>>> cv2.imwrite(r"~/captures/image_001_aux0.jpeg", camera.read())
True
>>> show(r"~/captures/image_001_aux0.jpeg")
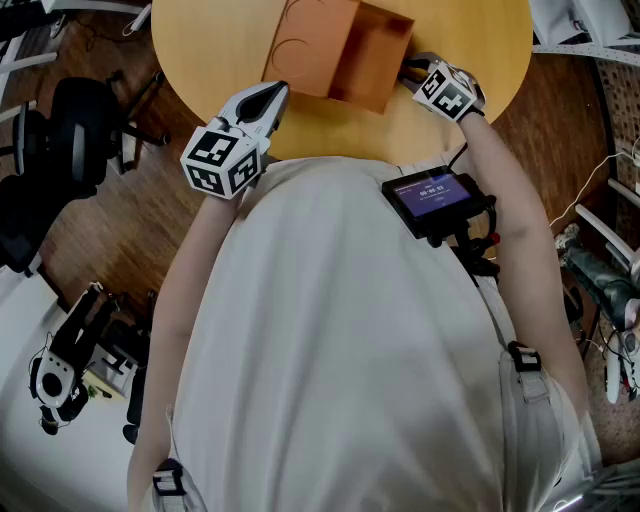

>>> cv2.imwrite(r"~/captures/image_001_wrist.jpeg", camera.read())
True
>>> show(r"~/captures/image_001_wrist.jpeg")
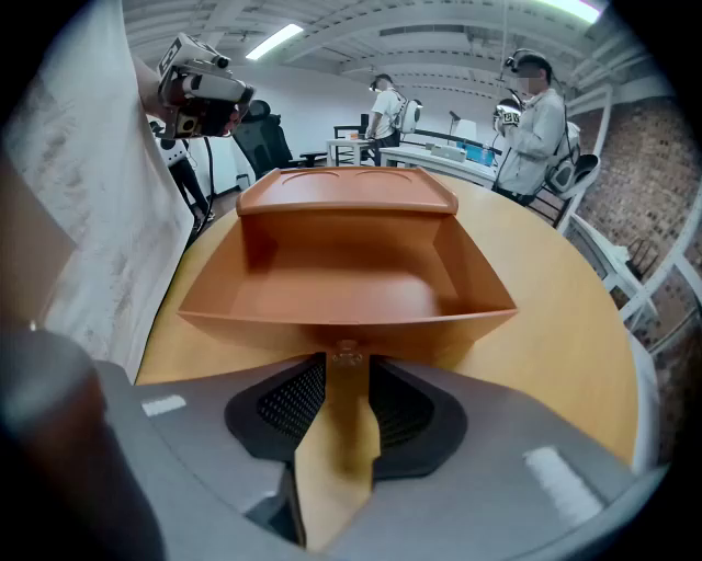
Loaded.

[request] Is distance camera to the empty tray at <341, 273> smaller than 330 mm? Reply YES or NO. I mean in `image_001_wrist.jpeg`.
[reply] YES
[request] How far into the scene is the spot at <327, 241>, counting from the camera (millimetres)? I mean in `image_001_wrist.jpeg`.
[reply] 210
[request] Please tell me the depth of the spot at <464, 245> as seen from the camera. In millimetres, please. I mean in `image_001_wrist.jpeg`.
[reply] 143
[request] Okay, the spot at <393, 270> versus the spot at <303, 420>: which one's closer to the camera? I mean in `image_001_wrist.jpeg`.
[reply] spot at <303, 420>
